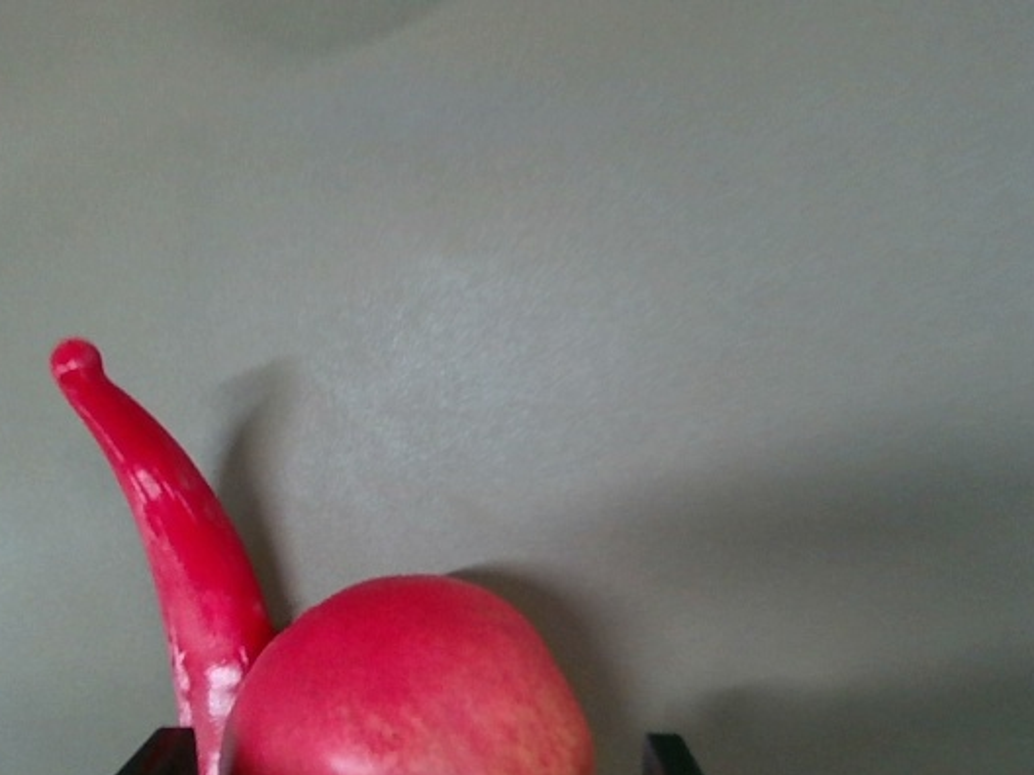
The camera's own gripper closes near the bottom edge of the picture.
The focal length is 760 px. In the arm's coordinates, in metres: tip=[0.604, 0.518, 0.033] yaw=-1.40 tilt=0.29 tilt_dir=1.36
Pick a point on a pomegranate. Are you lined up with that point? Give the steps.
Pomegranate: at (412, 754)
Going straight down, the gripper lands at: (426, 748)
Offset right in the picture ≈ 0.009 m
Offset up in the picture ≈ 0.013 m
Picture right, in the arm's axes = (cos(yaw), sin(yaw)) = (cos(-1.40), sin(-1.40)) = (0.170, -0.985)
Picture up, in the arm's axes = (-sin(yaw), cos(yaw)) = (0.985, 0.170)
Move = offset right × picture right + offset up × picture up = 0.009 × (0.170, -0.985) + 0.013 × (0.985, 0.170) = (0.014, -0.007) m
Target = tip + move = (0.604, 0.518) + (0.014, -0.007) = (0.618, 0.511) m
Distance to move = √(0.014² + (-0.007)²) = 0.016 m
Lined up (within 0.02 m)? 0.016 < 0.02, so yes
